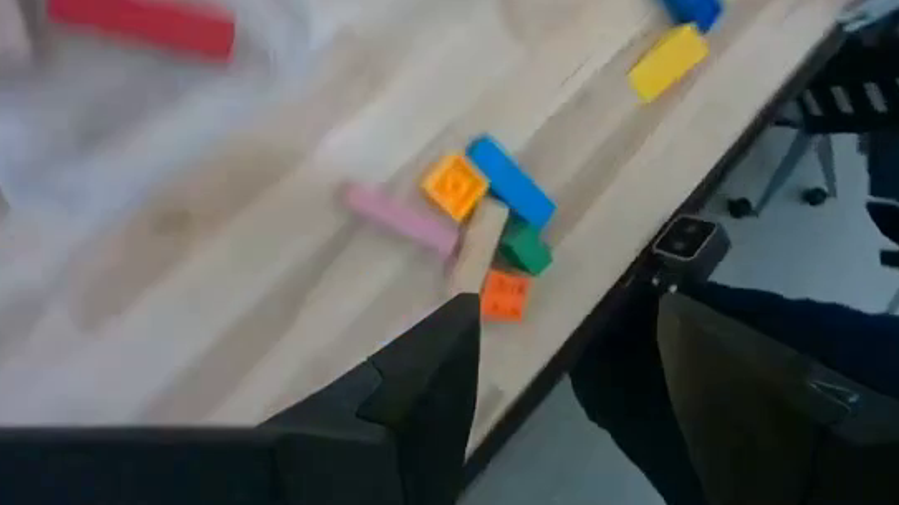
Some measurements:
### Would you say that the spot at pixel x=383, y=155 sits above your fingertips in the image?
Yes.

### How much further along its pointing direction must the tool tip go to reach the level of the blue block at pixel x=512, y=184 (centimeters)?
26.2 centimeters.

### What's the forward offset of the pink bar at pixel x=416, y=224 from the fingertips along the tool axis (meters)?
0.223 meters.

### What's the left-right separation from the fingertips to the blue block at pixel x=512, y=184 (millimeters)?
18 millimeters left.

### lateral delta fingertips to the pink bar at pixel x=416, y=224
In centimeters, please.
7.8 centimeters left.

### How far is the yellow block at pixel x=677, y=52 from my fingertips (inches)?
14.5 inches.

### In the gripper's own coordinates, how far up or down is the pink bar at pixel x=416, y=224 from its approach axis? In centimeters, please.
6.3 centimeters down.

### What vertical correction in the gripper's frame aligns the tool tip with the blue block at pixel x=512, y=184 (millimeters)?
48 millimeters down.

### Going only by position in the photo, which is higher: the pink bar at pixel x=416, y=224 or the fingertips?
The pink bar at pixel x=416, y=224.

